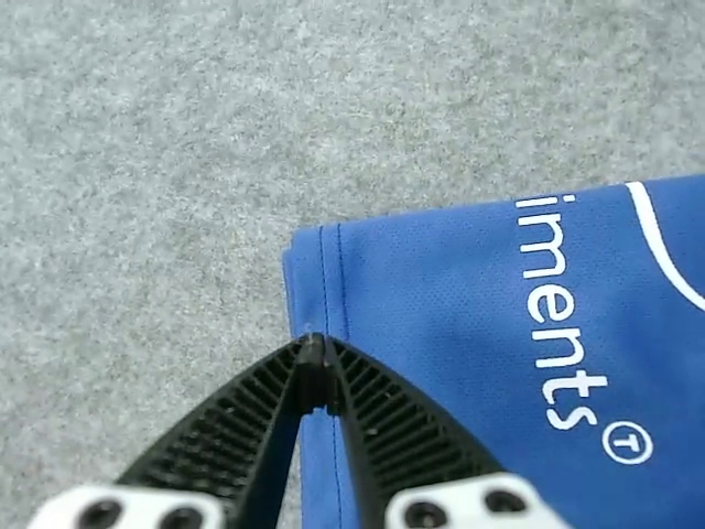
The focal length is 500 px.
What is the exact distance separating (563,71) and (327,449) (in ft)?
0.520

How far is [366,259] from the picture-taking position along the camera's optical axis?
0.557 feet

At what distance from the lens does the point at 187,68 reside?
22.7 cm

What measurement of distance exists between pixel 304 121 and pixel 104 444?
0.147 m

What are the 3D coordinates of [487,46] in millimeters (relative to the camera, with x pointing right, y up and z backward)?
(58, 83, -197)

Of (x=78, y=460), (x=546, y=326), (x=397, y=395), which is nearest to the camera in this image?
(x=397, y=395)

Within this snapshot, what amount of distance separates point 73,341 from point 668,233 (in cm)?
21.8

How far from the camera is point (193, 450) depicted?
0.088 meters

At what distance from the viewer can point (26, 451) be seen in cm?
19.5

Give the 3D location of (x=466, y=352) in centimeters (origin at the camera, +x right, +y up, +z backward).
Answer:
(4.0, -2.9, -15.8)

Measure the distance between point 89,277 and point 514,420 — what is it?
17.3cm

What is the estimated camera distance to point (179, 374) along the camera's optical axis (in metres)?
0.189

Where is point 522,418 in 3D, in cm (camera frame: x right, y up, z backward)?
(5.5, -4.8, -15.1)

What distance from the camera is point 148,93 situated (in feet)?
0.750

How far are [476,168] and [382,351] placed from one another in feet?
0.251

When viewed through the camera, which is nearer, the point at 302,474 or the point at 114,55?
the point at 302,474

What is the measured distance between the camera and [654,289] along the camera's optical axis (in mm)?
151

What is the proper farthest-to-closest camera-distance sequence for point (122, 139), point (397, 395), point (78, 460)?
1. point (122, 139)
2. point (78, 460)
3. point (397, 395)

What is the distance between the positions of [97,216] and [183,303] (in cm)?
6.0

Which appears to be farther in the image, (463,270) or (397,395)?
(463,270)

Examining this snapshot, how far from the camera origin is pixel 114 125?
22.8cm

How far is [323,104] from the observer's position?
0.680 feet

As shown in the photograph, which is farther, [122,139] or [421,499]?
[122,139]
